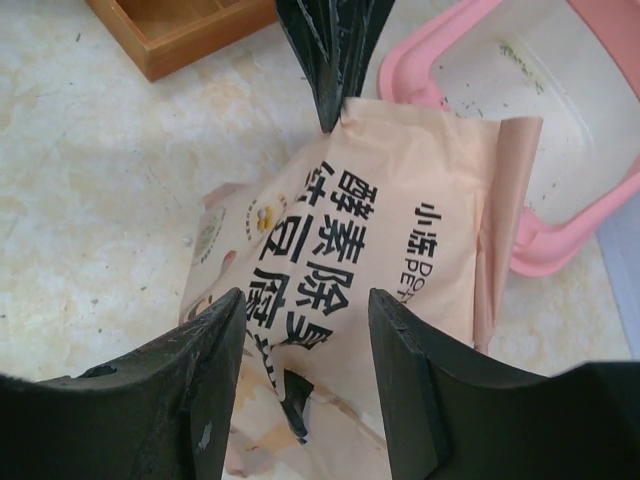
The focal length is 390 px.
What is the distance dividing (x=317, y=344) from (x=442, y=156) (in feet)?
0.380

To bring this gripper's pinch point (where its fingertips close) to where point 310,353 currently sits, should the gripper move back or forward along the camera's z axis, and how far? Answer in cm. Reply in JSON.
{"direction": "forward", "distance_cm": 3.0}

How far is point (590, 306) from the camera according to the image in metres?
0.506

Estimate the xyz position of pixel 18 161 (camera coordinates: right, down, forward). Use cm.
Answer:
(-25.5, -6.9, 32.8)

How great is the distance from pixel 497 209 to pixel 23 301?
34.9 cm

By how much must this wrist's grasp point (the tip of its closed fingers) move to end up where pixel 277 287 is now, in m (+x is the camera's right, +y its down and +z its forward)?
(-0.016, 0.000, 0.030)

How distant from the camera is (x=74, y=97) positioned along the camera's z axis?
1.161 ft

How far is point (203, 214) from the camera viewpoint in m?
0.361

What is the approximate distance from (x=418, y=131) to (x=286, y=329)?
0.405 feet

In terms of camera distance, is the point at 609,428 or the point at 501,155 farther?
the point at 501,155

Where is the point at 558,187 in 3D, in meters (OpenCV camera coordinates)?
(0.322, -0.075, 0.524)

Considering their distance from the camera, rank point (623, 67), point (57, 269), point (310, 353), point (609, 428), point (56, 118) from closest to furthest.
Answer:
point (609, 428), point (310, 353), point (57, 269), point (56, 118), point (623, 67)

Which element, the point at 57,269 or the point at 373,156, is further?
the point at 57,269

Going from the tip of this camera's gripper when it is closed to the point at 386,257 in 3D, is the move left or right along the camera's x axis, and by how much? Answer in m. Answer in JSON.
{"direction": "right", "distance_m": 0.036}

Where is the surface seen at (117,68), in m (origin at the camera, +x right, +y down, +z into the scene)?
(-0.194, -0.168, 0.372)

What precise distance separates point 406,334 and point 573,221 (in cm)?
36.3

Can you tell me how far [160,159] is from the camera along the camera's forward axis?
1.204 ft

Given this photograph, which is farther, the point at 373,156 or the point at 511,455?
the point at 373,156

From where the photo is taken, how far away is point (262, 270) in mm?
189

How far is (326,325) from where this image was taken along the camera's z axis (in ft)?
0.581

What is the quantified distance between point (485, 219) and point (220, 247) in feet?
0.556

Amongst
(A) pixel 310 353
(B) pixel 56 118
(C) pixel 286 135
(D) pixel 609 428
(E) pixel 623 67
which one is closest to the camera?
(D) pixel 609 428

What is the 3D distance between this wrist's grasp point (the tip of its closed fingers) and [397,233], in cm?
6.7

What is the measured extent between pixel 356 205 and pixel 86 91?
1.016ft

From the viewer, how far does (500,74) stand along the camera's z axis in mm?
539

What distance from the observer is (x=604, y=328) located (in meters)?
0.507

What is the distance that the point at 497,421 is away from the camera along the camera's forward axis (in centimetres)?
5.1
